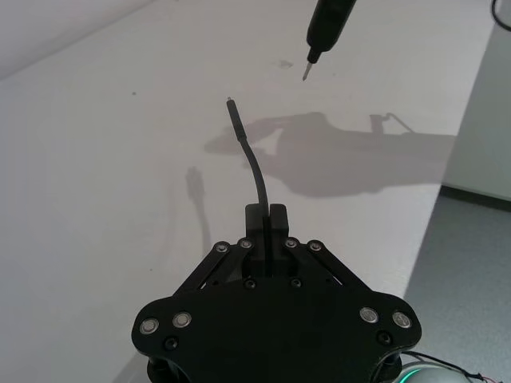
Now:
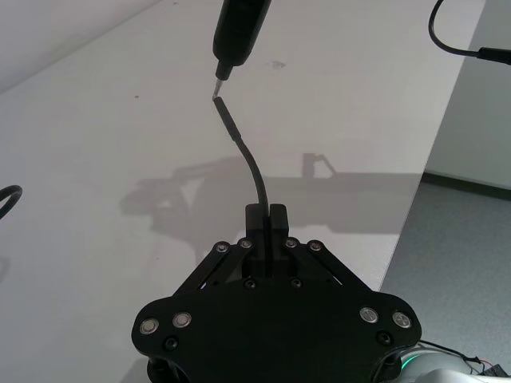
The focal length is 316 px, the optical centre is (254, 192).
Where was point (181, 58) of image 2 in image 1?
[185, 55]
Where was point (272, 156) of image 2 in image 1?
[280, 157]
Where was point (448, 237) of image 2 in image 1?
[448, 248]
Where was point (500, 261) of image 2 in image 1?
[500, 273]
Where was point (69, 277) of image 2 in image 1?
[57, 281]
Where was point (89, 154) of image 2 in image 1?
[84, 149]
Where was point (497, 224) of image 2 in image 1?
[497, 236]
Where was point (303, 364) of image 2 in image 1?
on the gripper
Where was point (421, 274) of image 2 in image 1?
[420, 285]
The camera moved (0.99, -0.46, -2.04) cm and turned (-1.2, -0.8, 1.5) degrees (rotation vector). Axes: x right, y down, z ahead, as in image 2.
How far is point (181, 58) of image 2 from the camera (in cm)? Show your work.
Match in image 1: (185, 55)
Lens distortion: small
Without the rotation = (185, 55) rotated by (1.2, 0.8, -1.5) degrees = (185, 49)
Shift in y = 49 - 58 = -9 px, too small to triangulate
Depth ~ 47.5 cm
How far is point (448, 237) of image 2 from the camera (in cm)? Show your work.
Match in image 1: (448, 248)
Lens distortion: small
Without the rotation = (448, 248) rotated by (1.2, 0.8, -1.5) degrees = (455, 236)
Shift in x = 455 - 448 = 7 px, too small to triangulate
Depth ~ 110.6 cm
